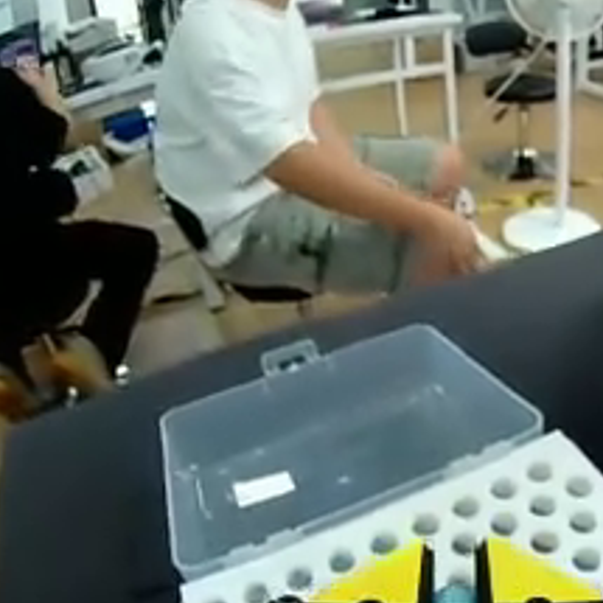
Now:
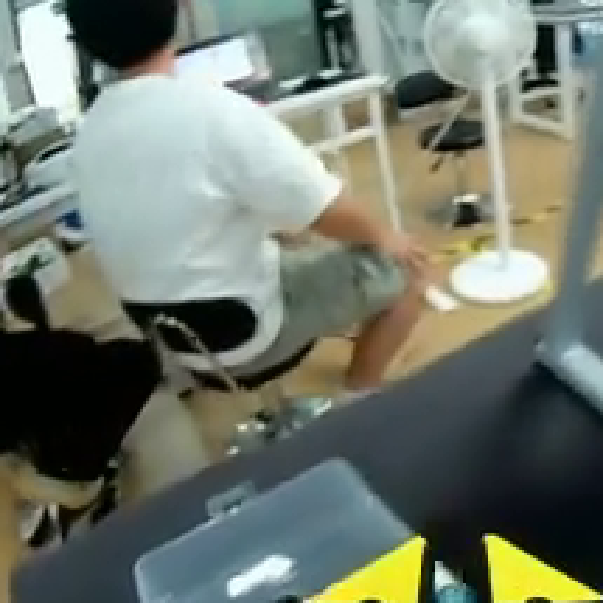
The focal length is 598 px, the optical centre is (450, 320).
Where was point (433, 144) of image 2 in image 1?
[498, 93]
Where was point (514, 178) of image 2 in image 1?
[576, 139]
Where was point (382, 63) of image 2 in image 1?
[453, 11]
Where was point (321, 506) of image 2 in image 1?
[398, 380]
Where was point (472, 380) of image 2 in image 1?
[568, 279]
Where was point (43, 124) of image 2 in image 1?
[102, 34]
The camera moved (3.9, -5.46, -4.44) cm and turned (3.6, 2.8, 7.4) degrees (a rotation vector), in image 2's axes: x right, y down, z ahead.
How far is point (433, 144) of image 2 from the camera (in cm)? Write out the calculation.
In image 1: (498, 93)
Lens distortion: too large to triangulate
Estimated depth ≈ 233.6 cm
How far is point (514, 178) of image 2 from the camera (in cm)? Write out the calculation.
In image 1: (576, 139)
Lens distortion: too large to triangulate
Estimated depth ≈ 284.8 cm
